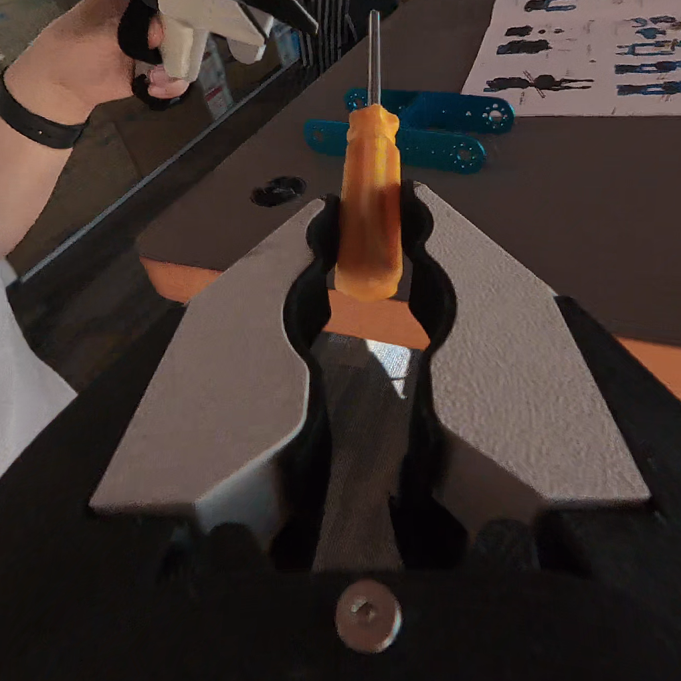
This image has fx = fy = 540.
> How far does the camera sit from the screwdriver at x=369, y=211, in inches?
About 5.3 in
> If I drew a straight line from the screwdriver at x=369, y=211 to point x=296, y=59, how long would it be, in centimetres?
About 422.5 cm
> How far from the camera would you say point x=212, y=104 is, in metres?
About 3.259 m
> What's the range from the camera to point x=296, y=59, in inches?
About 148.9 in
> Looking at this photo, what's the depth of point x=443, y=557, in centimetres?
About 25.0 cm
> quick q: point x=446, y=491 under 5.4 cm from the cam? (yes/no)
No
